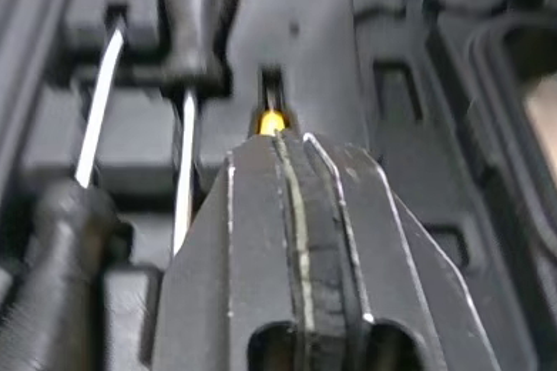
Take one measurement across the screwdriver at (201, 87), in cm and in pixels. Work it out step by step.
Physical size: about 1.9 cm
Edge pixels: (164, 87), (224, 87)
Apparent size = 224 - 164 = 60 px
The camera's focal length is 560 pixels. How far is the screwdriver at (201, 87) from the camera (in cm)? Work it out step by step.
Depth = focal length * physical size / apparent size = 560 * 1.9 / 60 = 17.7 cm
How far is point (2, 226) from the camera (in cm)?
13.6
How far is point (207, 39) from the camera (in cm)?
18.1
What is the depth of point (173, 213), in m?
0.155
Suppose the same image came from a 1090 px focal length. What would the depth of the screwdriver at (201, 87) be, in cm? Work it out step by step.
Depth = focal length * physical size / apparent size = 1090 * 1.9 / 60 = 34.5 cm
